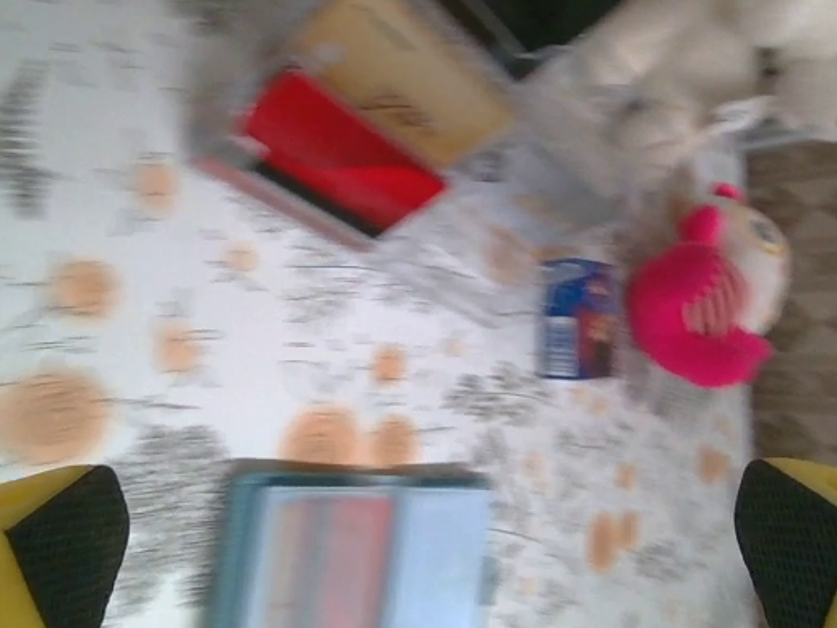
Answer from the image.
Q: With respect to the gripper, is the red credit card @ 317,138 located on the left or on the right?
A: left
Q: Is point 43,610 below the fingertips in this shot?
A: yes
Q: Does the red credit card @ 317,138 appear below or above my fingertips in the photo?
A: above
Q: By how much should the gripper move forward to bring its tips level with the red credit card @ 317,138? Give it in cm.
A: 15.2 cm
